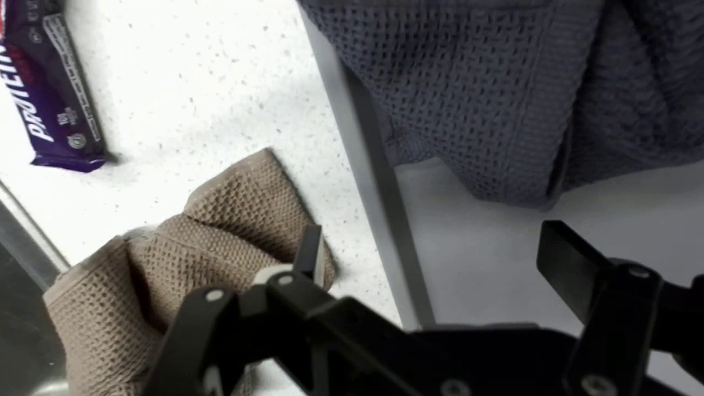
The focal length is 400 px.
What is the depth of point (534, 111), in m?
0.15
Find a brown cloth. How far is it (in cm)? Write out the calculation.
Position in the image: (113, 300)
Endpoints: (66, 358), (297, 194)
Size in the image = sqrt((297 - 66)^2 + (358 - 194)^2) = 283 px
True size ≈ 17.9 cm
Depth = focal length * true size / size in the image = 400 * 17.9 / 283 = 25.3 cm
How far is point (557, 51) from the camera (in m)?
0.15
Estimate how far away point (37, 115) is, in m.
0.22
